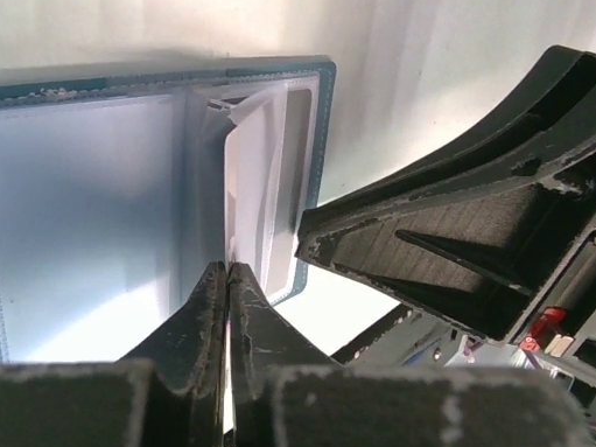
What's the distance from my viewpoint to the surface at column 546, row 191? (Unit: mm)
181 millimeters
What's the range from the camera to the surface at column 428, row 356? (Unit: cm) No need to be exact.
45 centimeters
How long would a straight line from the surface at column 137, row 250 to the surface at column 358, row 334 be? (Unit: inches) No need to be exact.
8 inches
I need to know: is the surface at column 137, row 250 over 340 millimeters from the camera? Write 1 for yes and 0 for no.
0
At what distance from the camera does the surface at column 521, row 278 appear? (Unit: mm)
189 millimeters
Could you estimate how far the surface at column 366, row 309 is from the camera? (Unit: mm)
323 millimeters
